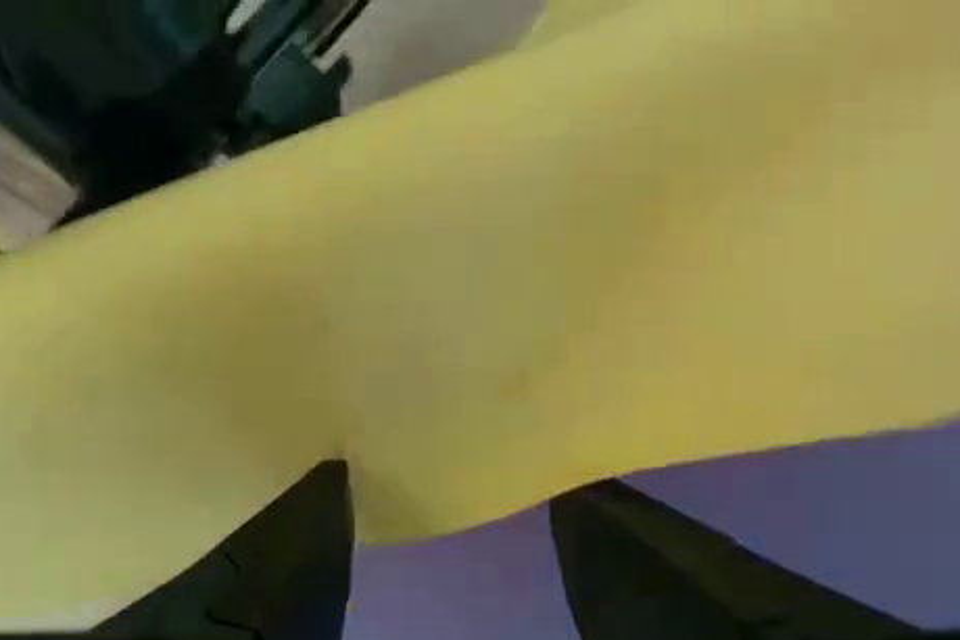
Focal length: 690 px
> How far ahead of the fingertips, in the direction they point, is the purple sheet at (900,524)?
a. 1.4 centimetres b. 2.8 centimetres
b
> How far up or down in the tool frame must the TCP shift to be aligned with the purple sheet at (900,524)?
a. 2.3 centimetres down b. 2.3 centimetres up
a
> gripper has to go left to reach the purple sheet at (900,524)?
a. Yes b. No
b
